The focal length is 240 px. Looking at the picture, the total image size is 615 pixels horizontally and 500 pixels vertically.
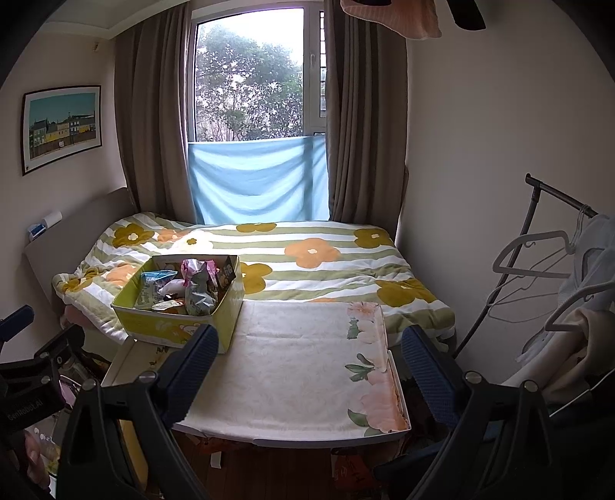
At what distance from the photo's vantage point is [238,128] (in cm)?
148.5

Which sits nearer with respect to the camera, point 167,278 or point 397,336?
point 167,278

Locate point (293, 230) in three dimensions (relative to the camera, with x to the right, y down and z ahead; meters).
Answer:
(-0.091, -0.193, 1.458)

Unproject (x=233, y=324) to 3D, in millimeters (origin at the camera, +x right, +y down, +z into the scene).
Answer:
(-182, 156, 544)

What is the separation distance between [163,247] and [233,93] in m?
1.201

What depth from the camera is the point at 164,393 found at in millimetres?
65

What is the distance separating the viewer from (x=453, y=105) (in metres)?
0.738

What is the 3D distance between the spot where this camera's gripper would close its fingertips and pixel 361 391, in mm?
381

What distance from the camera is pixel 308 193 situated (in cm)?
175.7

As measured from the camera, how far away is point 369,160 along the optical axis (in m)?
1.462

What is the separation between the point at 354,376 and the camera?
1.472 feet

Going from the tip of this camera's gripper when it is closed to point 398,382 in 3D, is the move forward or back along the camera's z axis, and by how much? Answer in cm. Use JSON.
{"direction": "forward", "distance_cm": 26.5}

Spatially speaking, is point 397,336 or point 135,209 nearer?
point 397,336

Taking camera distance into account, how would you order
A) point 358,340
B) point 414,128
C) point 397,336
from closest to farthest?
point 358,340
point 397,336
point 414,128

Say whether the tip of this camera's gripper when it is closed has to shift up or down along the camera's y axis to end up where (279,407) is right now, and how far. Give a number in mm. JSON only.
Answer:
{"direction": "down", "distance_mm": 244}

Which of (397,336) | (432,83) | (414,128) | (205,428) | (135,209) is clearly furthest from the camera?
(135,209)

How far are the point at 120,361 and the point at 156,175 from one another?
1556 millimetres

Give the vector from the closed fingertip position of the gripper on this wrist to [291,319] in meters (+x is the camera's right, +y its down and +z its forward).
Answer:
(-0.043, 0.116, 0.470)

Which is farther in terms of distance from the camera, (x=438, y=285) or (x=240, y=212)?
(x=240, y=212)

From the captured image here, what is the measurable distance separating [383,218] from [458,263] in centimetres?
80.6

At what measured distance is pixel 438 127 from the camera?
3.002 ft

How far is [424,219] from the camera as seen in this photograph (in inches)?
48.10

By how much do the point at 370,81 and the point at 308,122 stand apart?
0.542 metres

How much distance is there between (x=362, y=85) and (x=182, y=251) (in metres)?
1.517

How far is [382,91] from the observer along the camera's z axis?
45.39 inches

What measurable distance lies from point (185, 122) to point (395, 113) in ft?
4.736

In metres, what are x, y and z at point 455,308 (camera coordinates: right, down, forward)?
(0.669, 0.215, 0.902)
